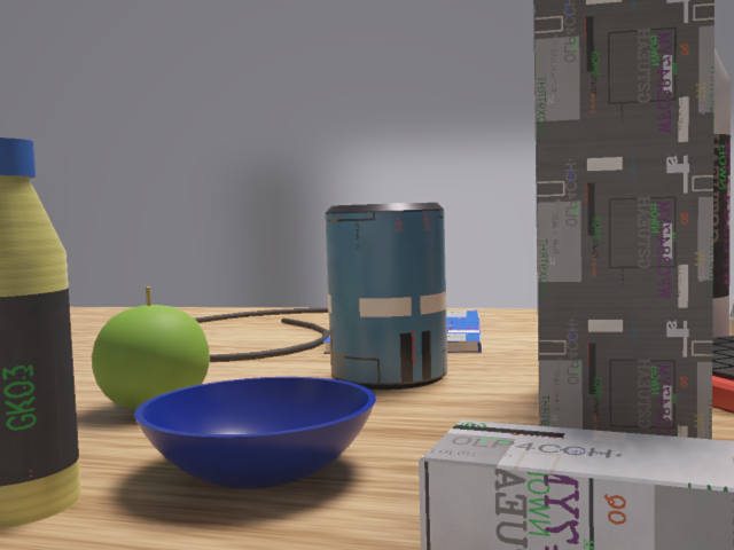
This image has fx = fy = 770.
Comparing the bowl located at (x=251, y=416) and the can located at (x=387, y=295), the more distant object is the can.
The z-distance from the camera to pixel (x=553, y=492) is 20 cm.
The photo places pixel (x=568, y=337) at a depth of 28 cm.
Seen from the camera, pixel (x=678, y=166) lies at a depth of 27 cm.
